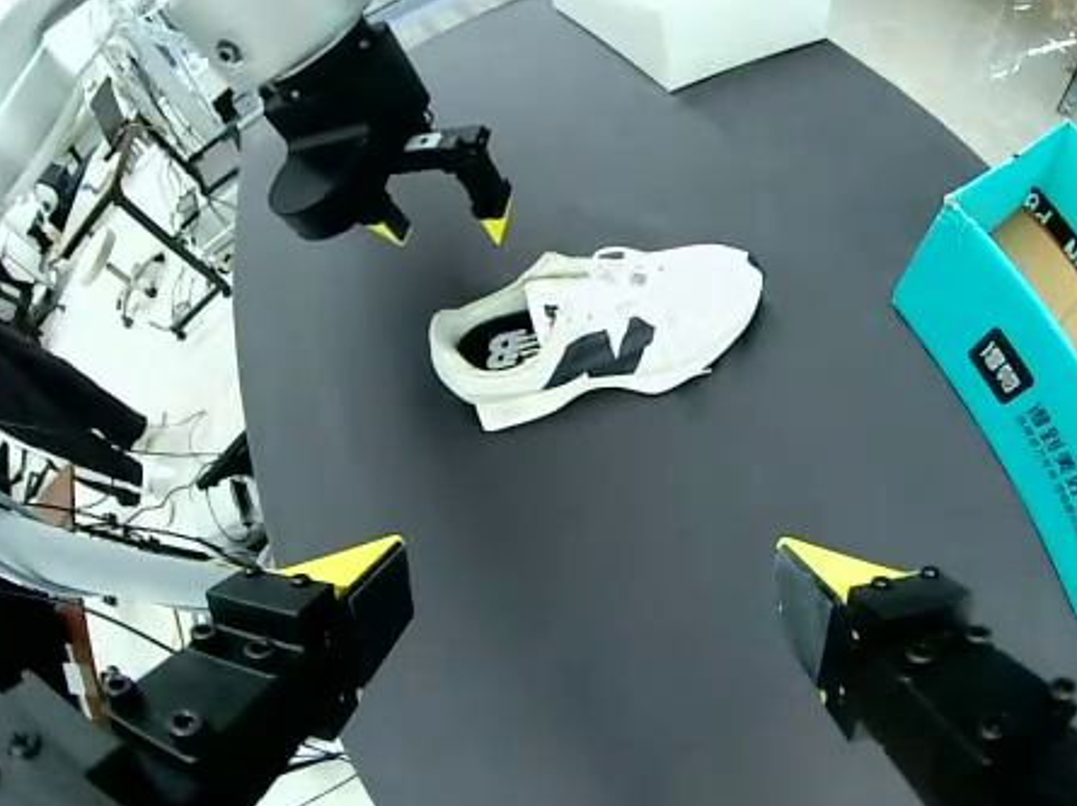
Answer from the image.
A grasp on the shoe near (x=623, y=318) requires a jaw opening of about 10.7cm.
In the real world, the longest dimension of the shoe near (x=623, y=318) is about 28.3cm.
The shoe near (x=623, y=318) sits 39.6cm from the camera.
